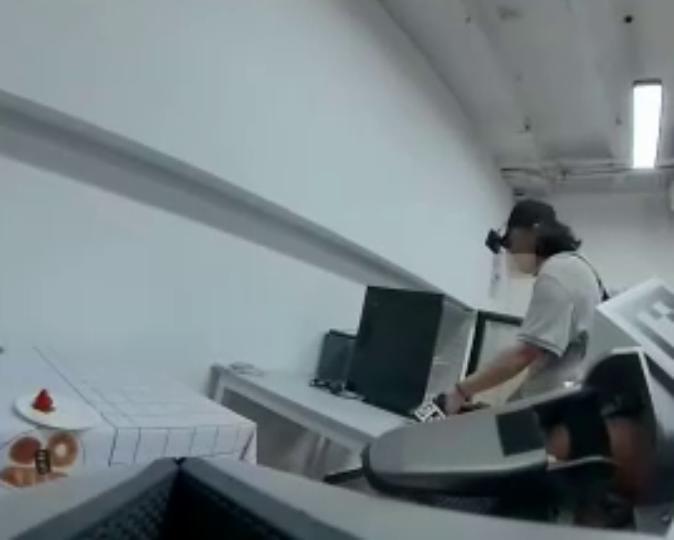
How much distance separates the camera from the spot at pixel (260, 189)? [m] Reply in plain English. The camera is separated from the spot at pixel (260, 189) by 1.51 m.
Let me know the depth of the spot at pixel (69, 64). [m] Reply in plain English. The camera sees the spot at pixel (69, 64) at a depth of 0.85 m.
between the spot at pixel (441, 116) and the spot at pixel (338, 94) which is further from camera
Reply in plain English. Of the spot at pixel (441, 116) and the spot at pixel (338, 94), the camera is farther from the spot at pixel (441, 116).
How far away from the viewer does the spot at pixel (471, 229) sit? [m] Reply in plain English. Along the camera's viewing axis, the spot at pixel (471, 229) is 3.82 m out.
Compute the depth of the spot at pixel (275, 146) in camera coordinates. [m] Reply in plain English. The spot at pixel (275, 146) appears at a camera distance of 1.58 m.
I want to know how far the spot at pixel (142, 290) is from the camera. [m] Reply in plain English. Along the camera's viewing axis, the spot at pixel (142, 290) is 1.23 m out.
